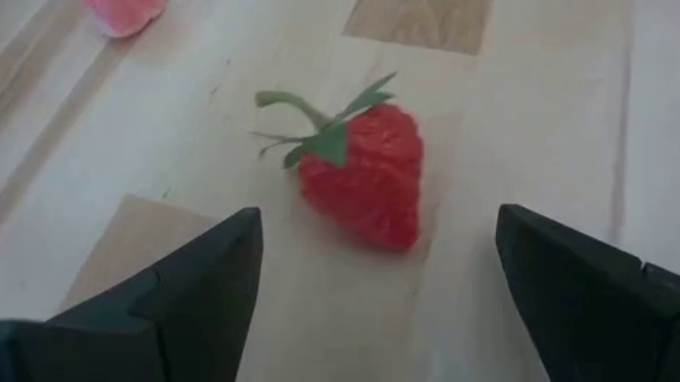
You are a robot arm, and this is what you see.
[request] Across and up/down, how far is the red toy strawberry from where the TCP is pointing?
[reply] 6 mm to the left, then 16 mm up
